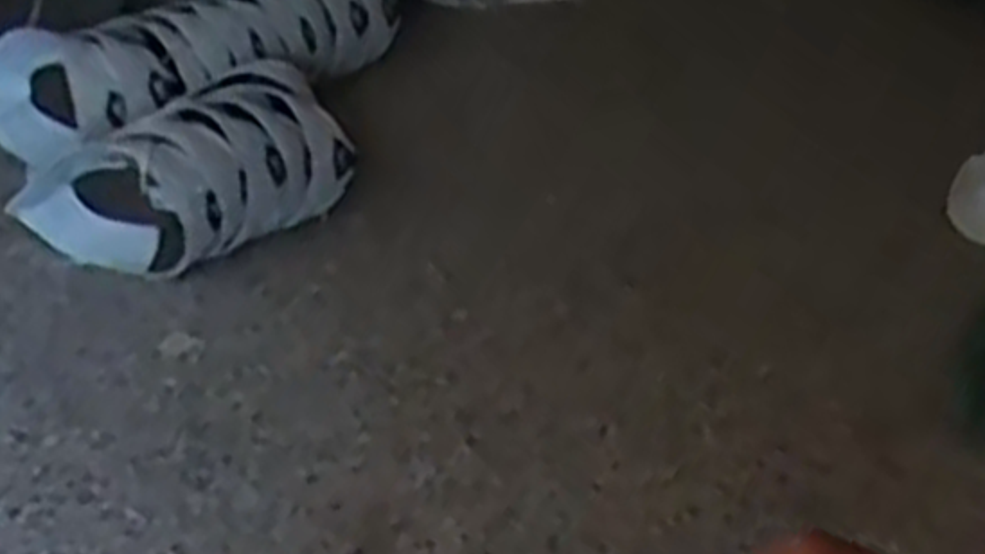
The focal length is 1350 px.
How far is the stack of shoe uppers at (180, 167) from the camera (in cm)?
141.7
